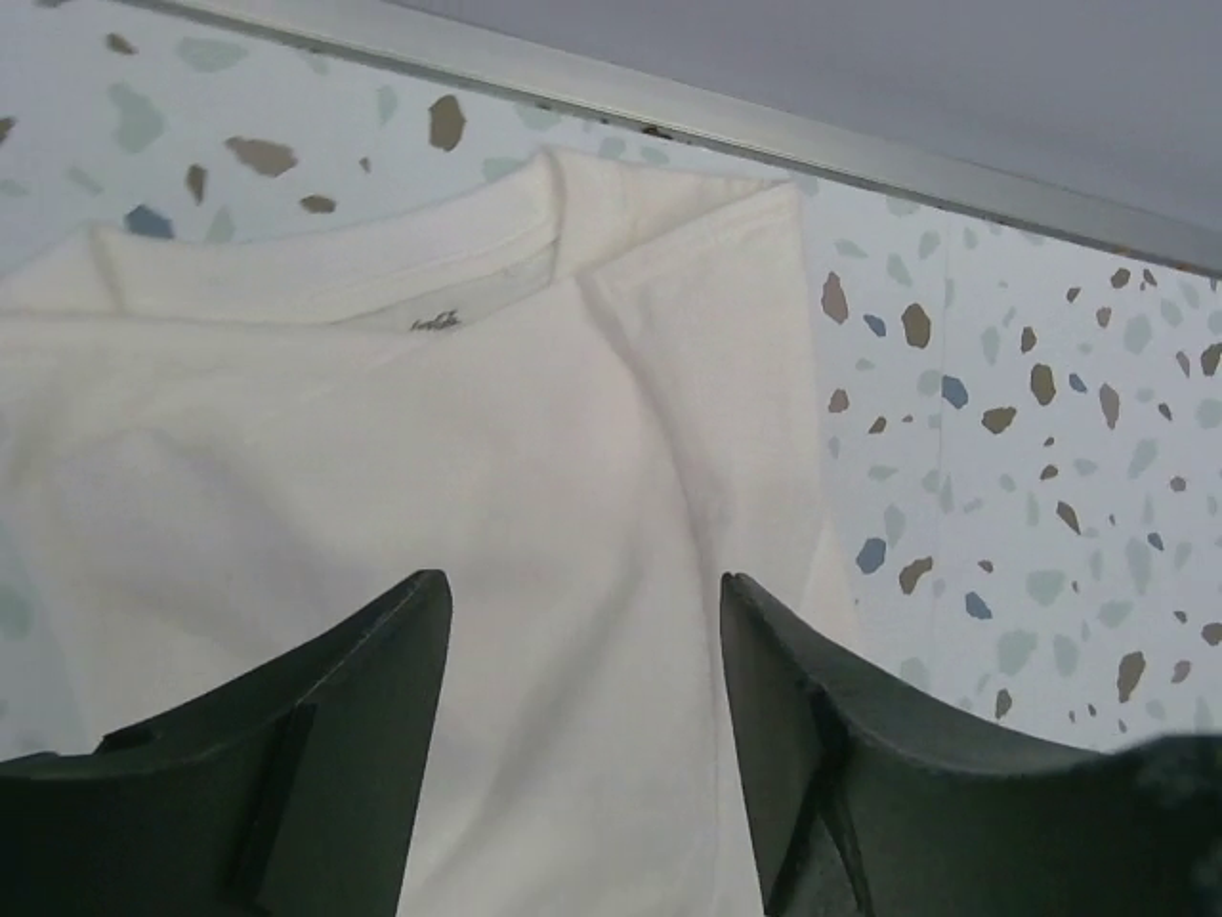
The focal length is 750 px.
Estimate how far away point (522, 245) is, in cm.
26.3
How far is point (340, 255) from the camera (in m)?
0.24
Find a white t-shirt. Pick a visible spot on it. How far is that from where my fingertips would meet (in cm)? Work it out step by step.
Where the fingertips would meet: pixel (582, 587), depth ≈ 14.8 cm
White t-shirt: pixel (531, 386), depth ≈ 26.1 cm
Ahead = object depth - fingertip depth = 26.1 - 14.8 = 11.3 cm
Right of the fingertips ≈ -2.4 cm
Down from the fingertips ≈ -5.2 cm
Total distance = sqrt(ahead^2 + right^2 + down^2) = sqrt(11.3^2 + (-2.4)^2 + (-5.2)^2) = 12.7 cm
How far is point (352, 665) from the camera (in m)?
0.09
